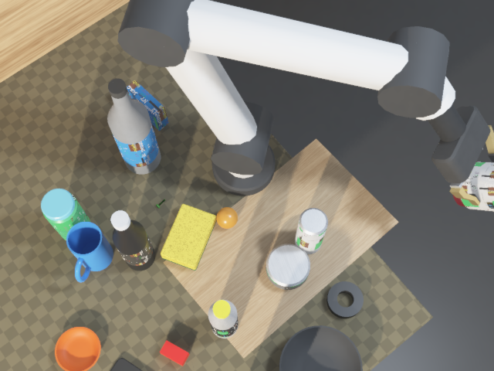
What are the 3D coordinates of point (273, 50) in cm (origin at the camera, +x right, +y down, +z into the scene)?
(3.8, -19.5, 100.6)

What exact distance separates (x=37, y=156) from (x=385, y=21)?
64.32 inches

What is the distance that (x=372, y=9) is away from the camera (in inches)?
105.09

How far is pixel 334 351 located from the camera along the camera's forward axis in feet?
4.27

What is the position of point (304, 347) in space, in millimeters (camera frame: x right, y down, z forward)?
(108, 303, 1303)

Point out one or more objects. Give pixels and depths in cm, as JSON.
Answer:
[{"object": "can", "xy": [311, 229], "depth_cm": 125.7}, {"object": "jar", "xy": [480, 187], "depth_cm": 122.4}]

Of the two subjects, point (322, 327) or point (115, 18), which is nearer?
point (322, 327)

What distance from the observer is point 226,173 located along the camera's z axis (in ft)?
4.61

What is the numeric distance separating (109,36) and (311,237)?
0.67 meters

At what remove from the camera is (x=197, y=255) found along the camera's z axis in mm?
1346

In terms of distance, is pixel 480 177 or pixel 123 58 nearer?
pixel 480 177

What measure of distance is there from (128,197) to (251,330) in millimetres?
368

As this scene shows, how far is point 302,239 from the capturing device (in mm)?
1299

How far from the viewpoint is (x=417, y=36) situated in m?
1.06

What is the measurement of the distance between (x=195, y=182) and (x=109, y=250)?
0.23 m

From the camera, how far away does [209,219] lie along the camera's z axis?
1.37 meters

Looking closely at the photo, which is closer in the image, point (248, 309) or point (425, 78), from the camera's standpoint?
point (425, 78)

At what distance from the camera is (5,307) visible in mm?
1344
